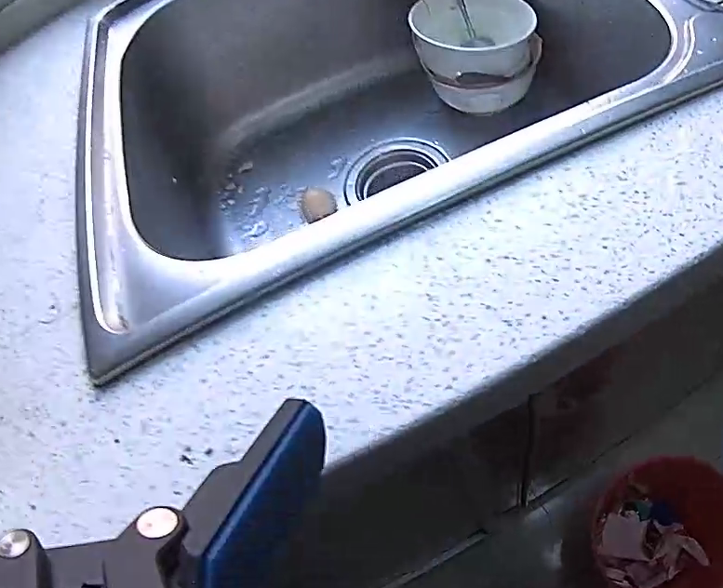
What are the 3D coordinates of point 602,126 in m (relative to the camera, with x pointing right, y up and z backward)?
(0.122, 0.087, -0.264)

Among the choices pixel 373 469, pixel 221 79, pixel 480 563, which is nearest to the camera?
pixel 373 469

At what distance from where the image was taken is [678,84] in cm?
26.9

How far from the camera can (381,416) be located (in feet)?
0.736

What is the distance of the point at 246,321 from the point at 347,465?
8.2 centimetres

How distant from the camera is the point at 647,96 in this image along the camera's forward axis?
26.7cm

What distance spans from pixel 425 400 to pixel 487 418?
1.29 inches

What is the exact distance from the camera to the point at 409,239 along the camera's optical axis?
0.859 feet

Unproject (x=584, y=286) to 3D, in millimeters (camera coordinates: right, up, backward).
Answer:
(95, 3, -230)

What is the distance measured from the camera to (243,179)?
586 millimetres

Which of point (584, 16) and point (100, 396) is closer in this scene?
point (100, 396)

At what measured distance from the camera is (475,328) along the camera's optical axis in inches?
9.16

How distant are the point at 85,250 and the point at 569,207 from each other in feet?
0.887

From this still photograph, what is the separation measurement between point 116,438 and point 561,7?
0.486 meters

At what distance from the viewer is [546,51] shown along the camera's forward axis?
50.2cm

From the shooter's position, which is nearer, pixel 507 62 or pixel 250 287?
pixel 250 287

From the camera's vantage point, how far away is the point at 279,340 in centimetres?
25.2

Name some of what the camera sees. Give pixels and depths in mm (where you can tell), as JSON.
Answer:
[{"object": "countertop", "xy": [607, 217], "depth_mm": 244}, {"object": "stacked bowls", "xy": [476, 49]}, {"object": "sink", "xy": [216, 105], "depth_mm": 574}]
